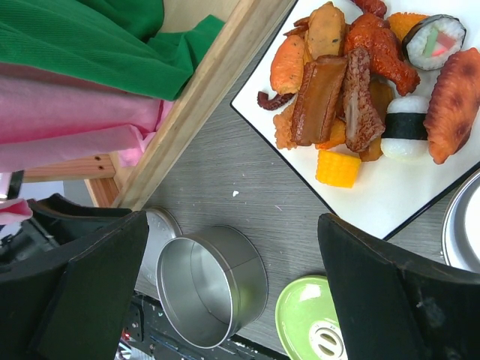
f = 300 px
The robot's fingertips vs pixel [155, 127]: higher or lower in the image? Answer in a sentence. The robot's fingertips are lower in the image.
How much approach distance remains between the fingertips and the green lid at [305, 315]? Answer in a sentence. The forward offset of the green lid at [305, 315] from the gripper's fingertips along the gripper's pointing direction is 9 millimeters.
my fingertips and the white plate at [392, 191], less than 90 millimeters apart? No
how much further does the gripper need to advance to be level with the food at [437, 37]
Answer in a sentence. Along the tool axis, the food at [437, 37] sits beyond the tool tip by 126 millimeters.
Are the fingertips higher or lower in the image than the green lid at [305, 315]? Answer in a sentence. In the image, the fingertips appear higher than the green lid at [305, 315].
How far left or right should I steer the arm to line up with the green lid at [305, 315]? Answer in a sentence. Taken left-right from the claw, the green lid at [305, 315] is located 76 millimeters to the right.
